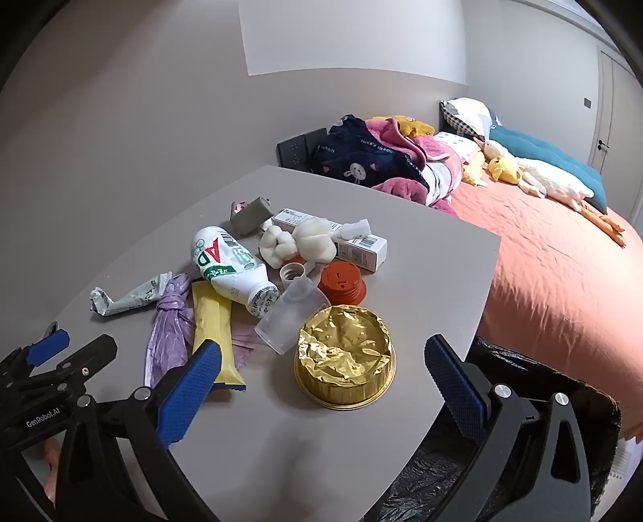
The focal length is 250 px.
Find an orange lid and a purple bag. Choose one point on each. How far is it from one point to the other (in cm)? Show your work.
Orange lid: at (342, 283), depth ≈ 20.8 cm
Purple bag: at (169, 333), depth ≈ 20.2 cm
Gap in the image plane ≈ 17.4 cm
Depth gap = 20.8 - 20.2 = 0.6 cm
Straight-line distance = √(gap in the image plane² + depth gap²) = √(17.4² + 0.6²) = 17.4 cm
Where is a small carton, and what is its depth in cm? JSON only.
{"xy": [354, 241], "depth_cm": 25.2}
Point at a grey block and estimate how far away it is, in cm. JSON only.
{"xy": [251, 217], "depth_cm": 30.4}
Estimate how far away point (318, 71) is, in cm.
48.9
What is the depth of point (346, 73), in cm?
56.0
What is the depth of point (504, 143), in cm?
114.9
